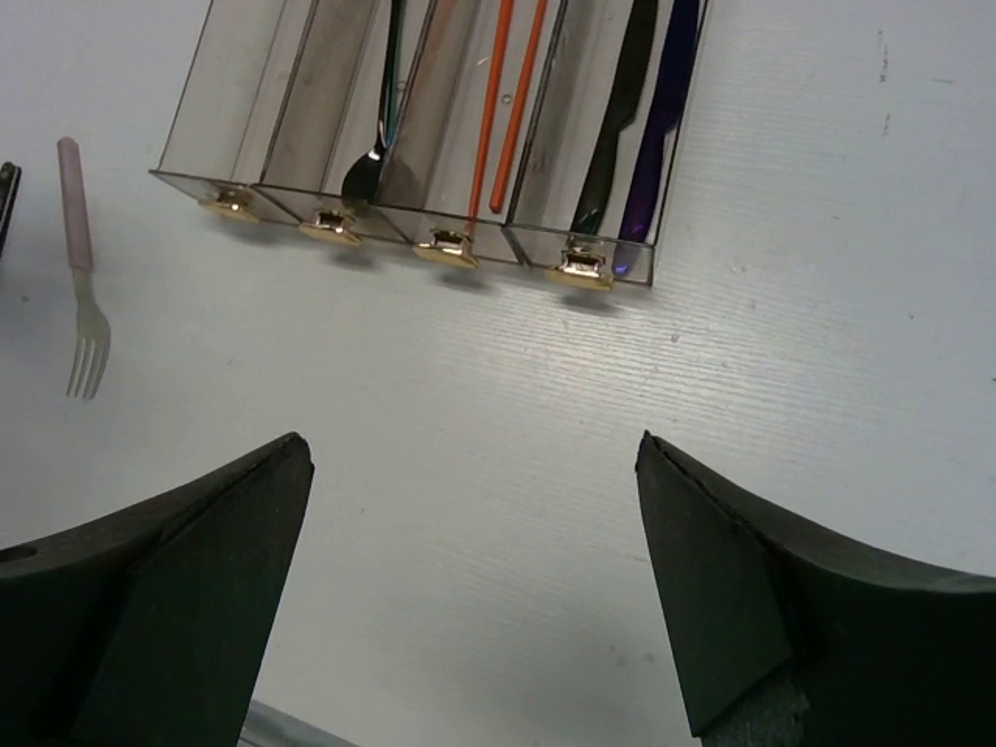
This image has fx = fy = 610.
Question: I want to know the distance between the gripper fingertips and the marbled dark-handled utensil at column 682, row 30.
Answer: 13.9 inches

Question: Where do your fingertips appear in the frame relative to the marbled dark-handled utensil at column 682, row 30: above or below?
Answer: below

